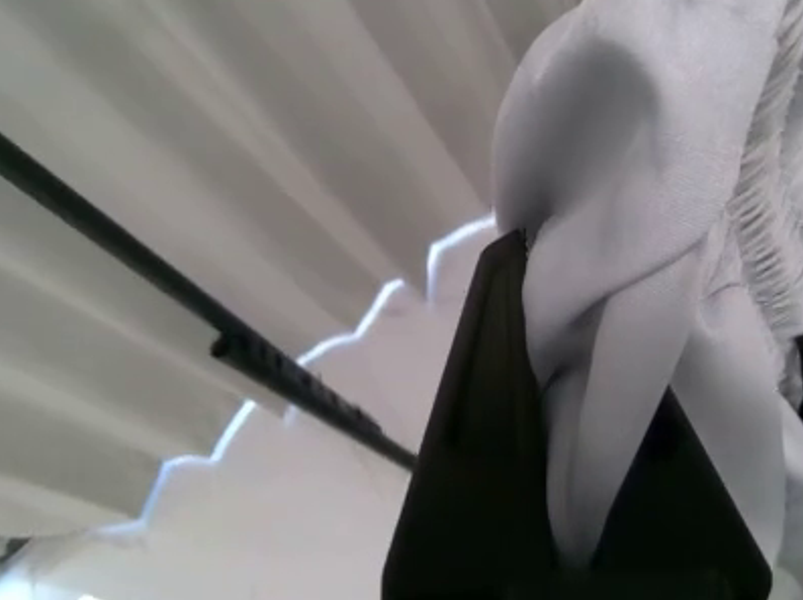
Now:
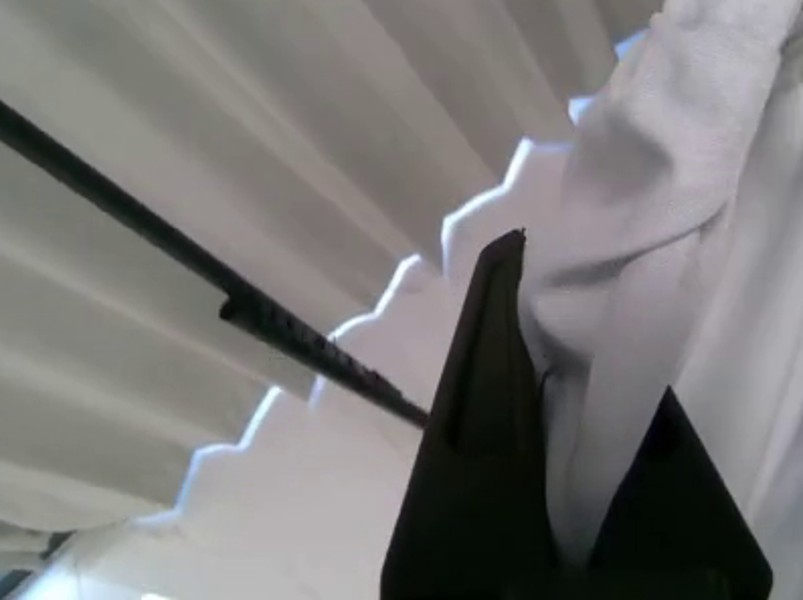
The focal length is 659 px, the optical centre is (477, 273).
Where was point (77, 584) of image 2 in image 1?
[32, 591]
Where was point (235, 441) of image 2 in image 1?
[206, 454]
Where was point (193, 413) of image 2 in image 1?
[165, 424]
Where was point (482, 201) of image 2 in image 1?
[471, 230]
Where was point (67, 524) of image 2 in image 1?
[27, 530]
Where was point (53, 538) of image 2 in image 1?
[10, 544]
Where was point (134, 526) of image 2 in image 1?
[95, 535]
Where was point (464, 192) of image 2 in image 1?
[453, 221]
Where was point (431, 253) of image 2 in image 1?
[416, 278]
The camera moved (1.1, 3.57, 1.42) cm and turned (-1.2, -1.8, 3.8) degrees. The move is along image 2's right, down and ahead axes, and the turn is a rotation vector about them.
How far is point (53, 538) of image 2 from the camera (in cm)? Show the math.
In image 1: (10, 544)
Lens distortion: too large to triangulate
Depth ≈ 150.9 cm
